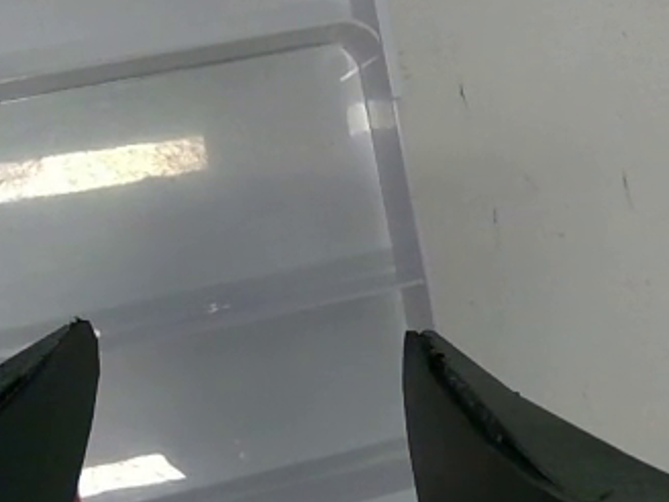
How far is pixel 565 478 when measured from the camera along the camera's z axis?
8.2 centimetres

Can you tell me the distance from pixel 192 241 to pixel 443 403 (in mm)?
218

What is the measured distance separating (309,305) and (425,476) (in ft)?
0.665

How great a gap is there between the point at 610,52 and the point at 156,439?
25.8 cm

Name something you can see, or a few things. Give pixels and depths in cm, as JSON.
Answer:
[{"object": "containers", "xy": [368, 141], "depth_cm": 33.6}]

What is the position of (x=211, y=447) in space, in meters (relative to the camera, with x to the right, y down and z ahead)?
(-0.051, 0.081, 0.327)

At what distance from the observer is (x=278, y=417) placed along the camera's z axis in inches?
13.09

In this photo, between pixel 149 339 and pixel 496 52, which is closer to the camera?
pixel 149 339

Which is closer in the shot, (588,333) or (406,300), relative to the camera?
(406,300)

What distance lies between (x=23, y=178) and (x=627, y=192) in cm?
26.0

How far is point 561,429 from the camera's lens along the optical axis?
9.9 centimetres

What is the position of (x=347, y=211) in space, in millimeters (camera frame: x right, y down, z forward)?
(5, -17, 336)

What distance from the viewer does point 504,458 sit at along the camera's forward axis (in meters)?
0.088

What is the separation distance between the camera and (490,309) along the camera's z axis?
0.355 m

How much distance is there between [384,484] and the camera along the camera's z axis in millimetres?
343

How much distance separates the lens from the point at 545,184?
0.357 meters

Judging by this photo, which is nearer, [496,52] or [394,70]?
[394,70]

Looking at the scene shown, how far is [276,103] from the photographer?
32.7 cm
